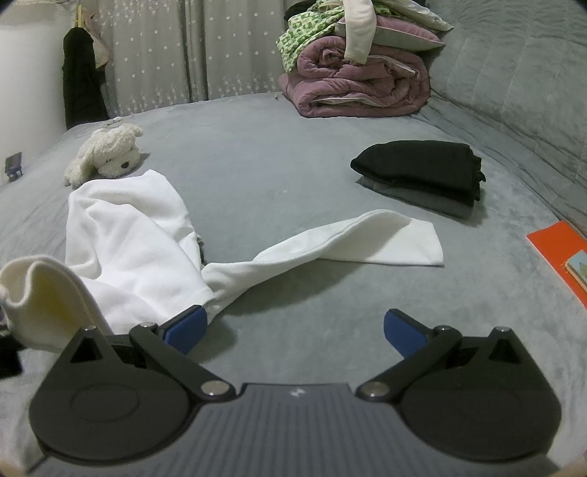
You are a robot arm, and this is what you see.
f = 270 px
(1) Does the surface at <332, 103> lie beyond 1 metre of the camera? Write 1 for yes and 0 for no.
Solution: 0
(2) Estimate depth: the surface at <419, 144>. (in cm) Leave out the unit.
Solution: 44.2
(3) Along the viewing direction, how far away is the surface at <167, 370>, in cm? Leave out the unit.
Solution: 6.4
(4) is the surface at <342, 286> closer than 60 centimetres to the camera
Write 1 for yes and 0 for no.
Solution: 1
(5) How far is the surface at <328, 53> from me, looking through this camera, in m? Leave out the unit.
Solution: 0.751
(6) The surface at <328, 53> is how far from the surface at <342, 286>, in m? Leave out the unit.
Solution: 0.832
